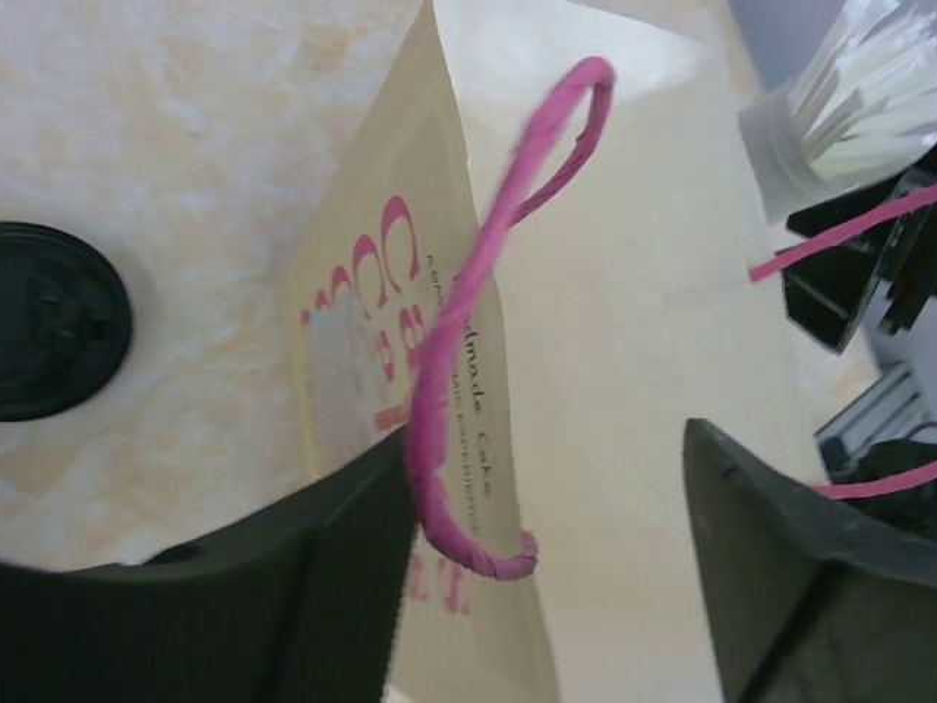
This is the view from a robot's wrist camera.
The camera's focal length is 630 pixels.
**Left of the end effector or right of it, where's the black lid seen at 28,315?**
I'm going with left.

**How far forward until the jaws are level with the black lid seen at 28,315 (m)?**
I'd say 0.122 metres.

